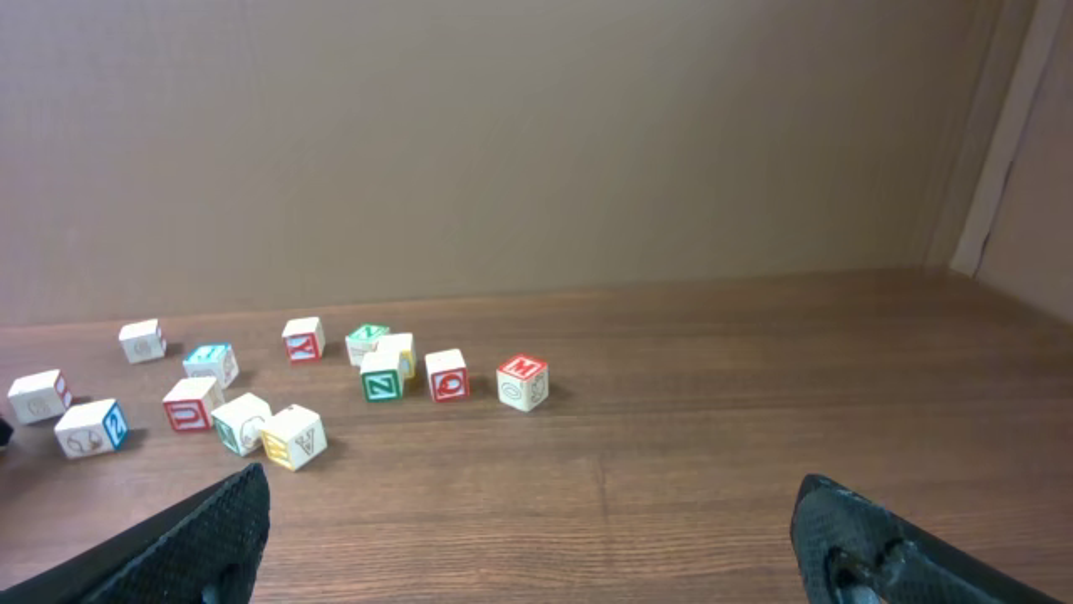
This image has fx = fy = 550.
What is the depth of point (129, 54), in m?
0.514
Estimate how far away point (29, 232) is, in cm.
58.0
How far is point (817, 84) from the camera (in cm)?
55.4
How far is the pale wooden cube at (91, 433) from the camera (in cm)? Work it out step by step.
True size ≈ 3.9 cm
Edge pixels: (86, 403), (96, 454)
Size in pixels = sqrt((96 - 86)^2 + (454 - 403)^2) = 52 px
Depth = focal length * true size / size in pixels = 550 * 3.9 / 52 = 41.2 cm
